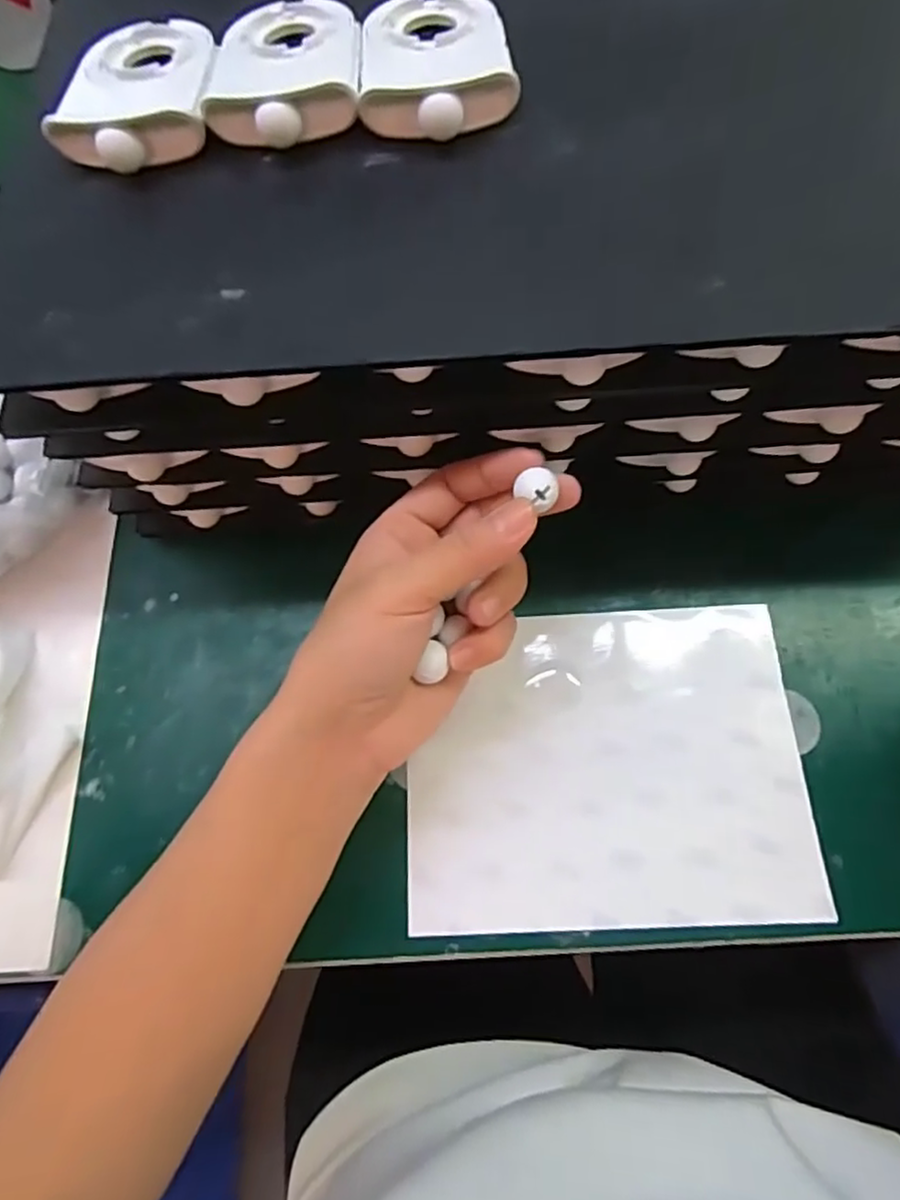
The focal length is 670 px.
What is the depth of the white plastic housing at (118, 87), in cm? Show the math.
Edges: (41, 124), (205, 124)
Actual size ~ 6.5 cm
Apparent size = 205 - 41 = 164 px
Depth = focal length * actual size / apparent size = 670 * 6.5 / 164 = 26.6 cm
